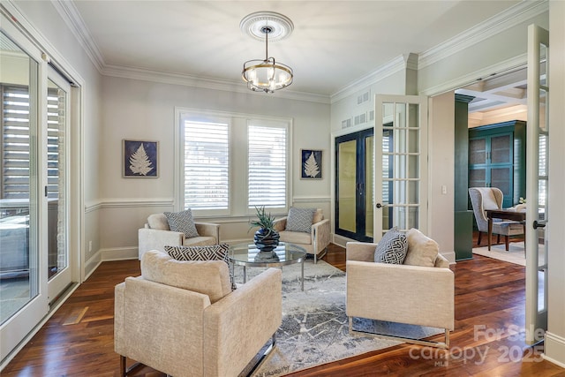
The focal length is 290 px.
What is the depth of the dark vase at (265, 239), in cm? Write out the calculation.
Opposite edges: (253, 240), (279, 240)
True span ≈ 29.5 cm
Span in pixels = 279 - 253 = 26 px
Depth = focal length · true span / span in pixels = 290 · 29.5 / 26 = 329.0 cm
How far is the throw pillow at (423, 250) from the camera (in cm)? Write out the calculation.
Opposite edges: (417, 229), (417, 266)
True span ≈ 28.8 cm
Span in pixels = 266 - 229 = 37 px
Depth = focal length · true span / span in pixels = 290 · 28.8 / 37 = 225.7 cm
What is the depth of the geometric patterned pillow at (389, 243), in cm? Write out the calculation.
Opposite edges: (393, 227), (393, 264)
True span ≈ 30.7 cm
Span in pixels = 264 - 227 = 37 px
Depth = focal length · true span / span in pixels = 290 · 30.7 / 37 = 240.6 cm
